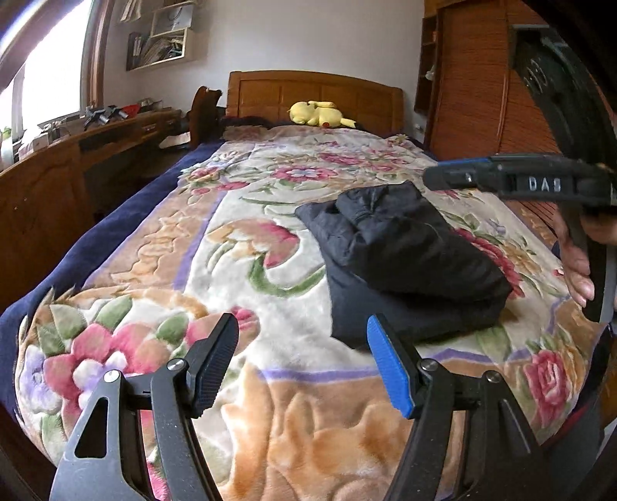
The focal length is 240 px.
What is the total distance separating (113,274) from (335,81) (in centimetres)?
193.2

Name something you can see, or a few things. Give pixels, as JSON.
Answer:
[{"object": "folded dark garment", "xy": [409, 262]}]

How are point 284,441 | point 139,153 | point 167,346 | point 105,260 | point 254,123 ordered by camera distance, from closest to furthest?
point 284,441, point 167,346, point 105,260, point 139,153, point 254,123

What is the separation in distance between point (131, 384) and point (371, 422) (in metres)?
0.169

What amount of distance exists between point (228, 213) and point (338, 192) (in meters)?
0.299

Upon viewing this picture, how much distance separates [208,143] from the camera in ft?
3.508

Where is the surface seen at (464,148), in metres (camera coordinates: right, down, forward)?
(1.001, -0.696, 1.113)

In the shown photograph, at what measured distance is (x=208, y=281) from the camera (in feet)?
0.989

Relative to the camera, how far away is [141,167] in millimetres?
1053

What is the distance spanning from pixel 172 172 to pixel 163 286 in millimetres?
582

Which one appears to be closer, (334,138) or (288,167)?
(288,167)

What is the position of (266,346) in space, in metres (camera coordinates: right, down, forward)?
(-0.036, 0.085, 0.222)

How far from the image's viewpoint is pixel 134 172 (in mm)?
1016

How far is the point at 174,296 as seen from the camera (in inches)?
10.58

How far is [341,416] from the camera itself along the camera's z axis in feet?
0.507

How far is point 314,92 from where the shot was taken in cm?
150.5

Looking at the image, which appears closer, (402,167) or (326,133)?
(402,167)

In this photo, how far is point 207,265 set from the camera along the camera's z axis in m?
0.329
